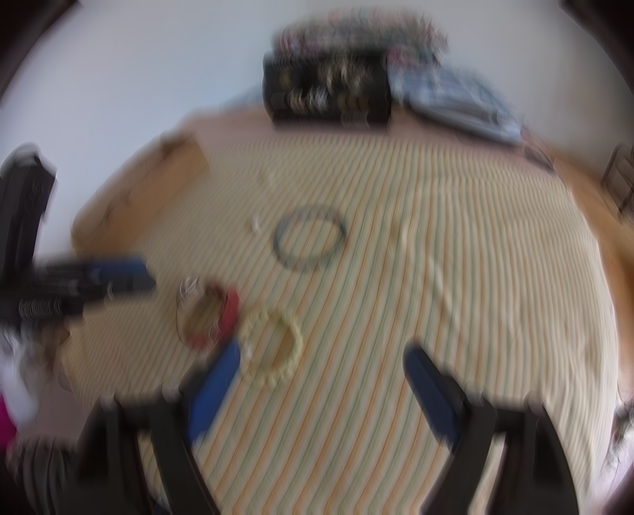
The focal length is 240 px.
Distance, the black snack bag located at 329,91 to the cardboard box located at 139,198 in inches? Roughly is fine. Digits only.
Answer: 14
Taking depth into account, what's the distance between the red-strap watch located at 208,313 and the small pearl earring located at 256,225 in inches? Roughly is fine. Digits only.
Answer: 4
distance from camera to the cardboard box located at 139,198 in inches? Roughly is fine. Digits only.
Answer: 10
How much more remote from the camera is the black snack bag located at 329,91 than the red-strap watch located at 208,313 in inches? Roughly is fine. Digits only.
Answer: 5
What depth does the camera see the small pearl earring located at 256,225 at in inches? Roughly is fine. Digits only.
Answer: 10
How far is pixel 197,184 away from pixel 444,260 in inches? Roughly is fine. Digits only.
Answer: 14
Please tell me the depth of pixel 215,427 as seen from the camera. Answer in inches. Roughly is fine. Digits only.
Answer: 6
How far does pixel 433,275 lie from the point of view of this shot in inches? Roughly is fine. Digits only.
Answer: 8
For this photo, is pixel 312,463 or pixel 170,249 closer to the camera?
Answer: pixel 312,463
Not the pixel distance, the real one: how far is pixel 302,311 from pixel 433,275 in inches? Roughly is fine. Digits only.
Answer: 4
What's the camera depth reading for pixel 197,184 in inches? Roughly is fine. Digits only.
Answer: 13
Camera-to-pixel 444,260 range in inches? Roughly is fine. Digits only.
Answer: 8
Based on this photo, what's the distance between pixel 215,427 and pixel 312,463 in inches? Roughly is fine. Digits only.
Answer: 3
